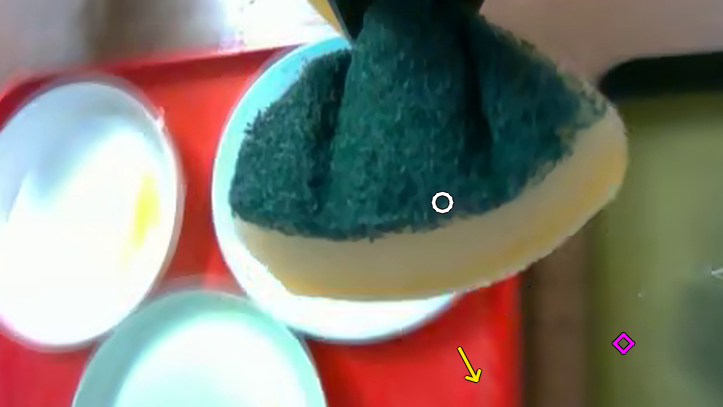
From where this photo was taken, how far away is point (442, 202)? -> 6.4 centimeters or so.
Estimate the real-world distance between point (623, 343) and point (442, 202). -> It's about 25.5 centimeters.
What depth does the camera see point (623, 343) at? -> The depth is 26.9 centimeters.
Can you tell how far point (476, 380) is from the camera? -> 29.4 centimeters, roughly.
